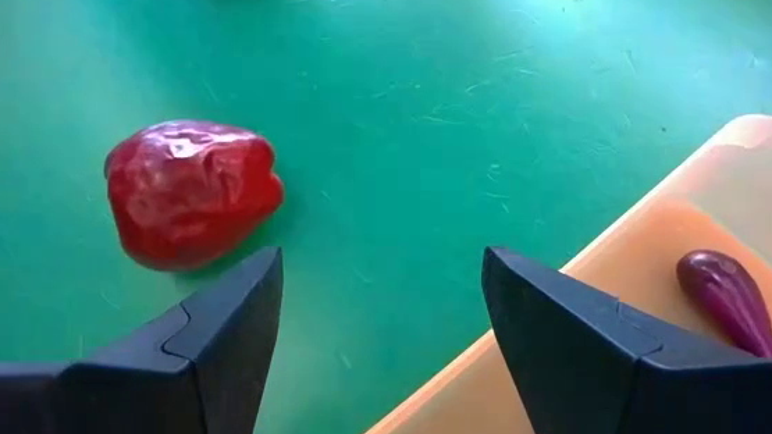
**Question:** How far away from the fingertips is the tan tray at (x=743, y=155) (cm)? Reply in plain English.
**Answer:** 27.6 centimetres away.

